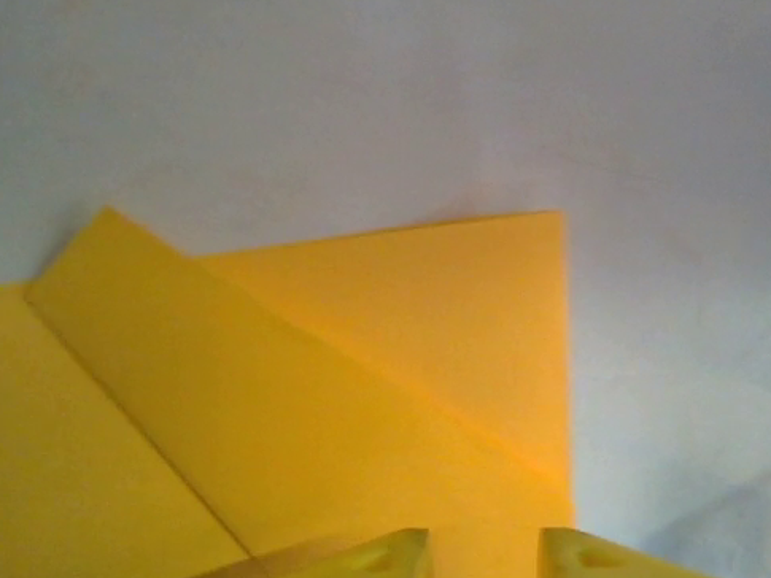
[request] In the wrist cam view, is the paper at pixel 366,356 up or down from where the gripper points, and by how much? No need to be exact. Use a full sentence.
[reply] In the wrist camera image, the vertical offset of the paper at pixel 366,356 from the gripper's pointing line is 2 centimetres up.
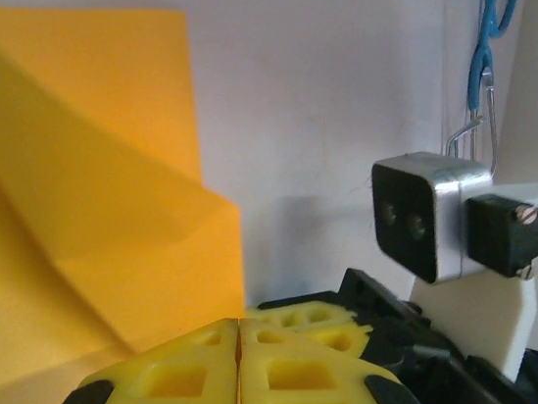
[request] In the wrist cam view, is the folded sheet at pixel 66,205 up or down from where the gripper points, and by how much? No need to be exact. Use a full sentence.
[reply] In the wrist camera image, the vertical offset of the folded sheet at pixel 66,205 from the gripper's pointing line is 3 centimetres up.
